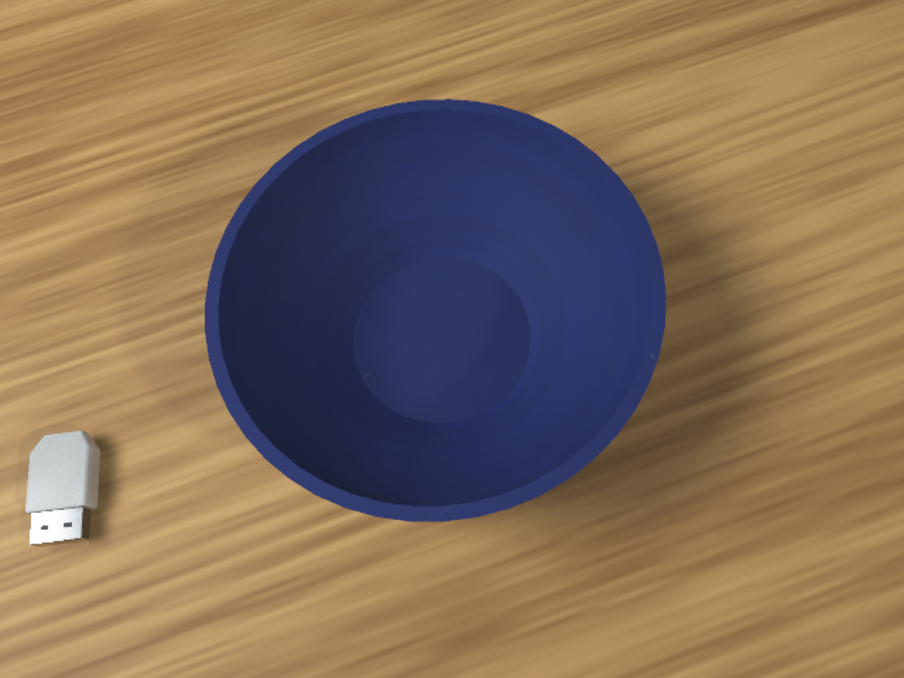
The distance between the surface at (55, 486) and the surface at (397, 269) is 13.8 centimetres.
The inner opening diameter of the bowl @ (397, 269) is 13.3 centimetres.
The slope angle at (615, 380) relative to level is 57°.
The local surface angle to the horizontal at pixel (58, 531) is 0°.
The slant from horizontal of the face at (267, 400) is 55°.
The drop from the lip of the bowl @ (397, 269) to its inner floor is 4.1 centimetres.
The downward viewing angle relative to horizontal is 68°.
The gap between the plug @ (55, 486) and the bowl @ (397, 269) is 6.6 centimetres.
